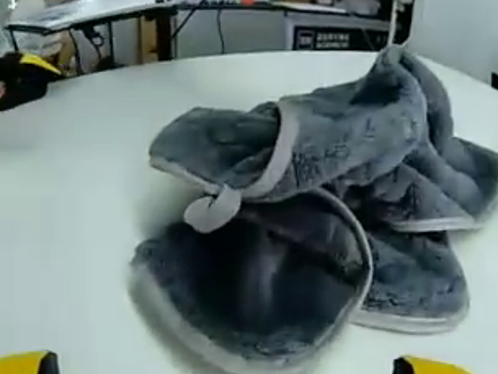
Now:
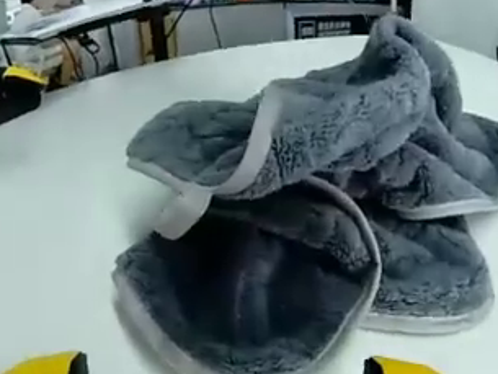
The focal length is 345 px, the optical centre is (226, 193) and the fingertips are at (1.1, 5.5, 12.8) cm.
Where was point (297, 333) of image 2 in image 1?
[298, 323]
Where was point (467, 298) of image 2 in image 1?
[446, 303]
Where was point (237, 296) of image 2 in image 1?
[247, 288]
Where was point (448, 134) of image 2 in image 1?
[438, 157]
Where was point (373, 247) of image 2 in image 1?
[366, 253]
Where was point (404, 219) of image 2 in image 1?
[393, 230]
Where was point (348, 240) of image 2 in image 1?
[345, 246]
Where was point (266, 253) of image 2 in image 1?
[273, 252]
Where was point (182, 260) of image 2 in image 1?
[195, 253]
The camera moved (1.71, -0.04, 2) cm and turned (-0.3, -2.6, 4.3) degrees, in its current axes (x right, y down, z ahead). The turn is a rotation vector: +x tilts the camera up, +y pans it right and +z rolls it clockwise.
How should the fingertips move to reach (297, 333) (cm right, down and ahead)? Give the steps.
Match in image 1: (298, 323)
Lens distortion: significant, but it mostly cancels in the depth
Corrected for the turn = (298, 323) rotated by (0.3, 2.6, -4.3) degrees = (324, 316)
Shift in x = 324 - 297 = 27 px
Pixels from centre = 324 - 226 = 98 px
Depth = (focal length * move right - pixels from centre * move ahead) / shift = (345 * 1.71 - 98 * 2) / 27 = (589.95 - 196) / 27 = 393.95 / 27 = 14.6 cm
Right of the camera: about 3.2 cm
Down from the camera: about 6.4 cm
From the fingertips = (right, down, depth) - fingertips = (3.2, 6.4, 14.6) - (1.1, 5.5, 12.8) = (2.1, 0.9, 1.8) cm
Between the fingers? no
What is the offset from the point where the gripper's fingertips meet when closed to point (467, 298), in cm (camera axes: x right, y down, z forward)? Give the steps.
Match in image 1: (446, 303)
Lens distortion: too large to triangulate
Depth: about 14.2 cm
Right of the camera: about 12.6 cm
Down from the camera: about 5.5 cm
From the fingertips = (right, down, depth) - fingertips = (12.6, 5.5, 14.2) - (1.1, 5.5, 12.8) = (11.5, 0.0, 1.4) cm
Between the fingers? no
